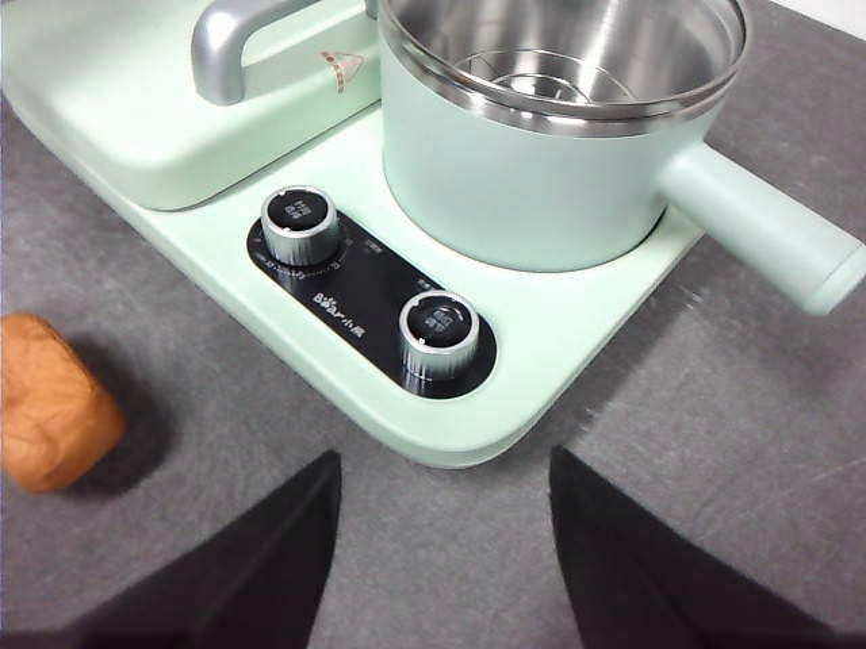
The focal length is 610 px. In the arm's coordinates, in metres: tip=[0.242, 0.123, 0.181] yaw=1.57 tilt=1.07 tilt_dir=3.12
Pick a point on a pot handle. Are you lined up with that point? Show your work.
Pot handle: pixel (809, 257)
Where the gripper would land, going straight down: below the picture
Error right in the picture ≈ 0.134 m
Error up in the picture ≈ 0.106 m
Picture right, in the arm's axes = (cos(yaw), sin(yaw)) = (cos(1.57), sin(1.57)) = (0.001, 1.000)
Picture up, in the arm's axes = (-sin(yaw), cos(yaw)) = (-1.000, 0.001)
Move = error right · picture right + error up · picture up = 0.134 · (0.001, 1.000) + 0.106 · (-1.000, 0.001) = (-0.106, 0.134) m
Target = tip + move = (0.242, 0.123) + (-0.106, 0.134) = (0.136, 0.257) m
Length of the move = √((-0.106)² + 0.134²) = 0.171 m
Lined up (within 0.02 m)? 0.171 ≥ 0.02, so no
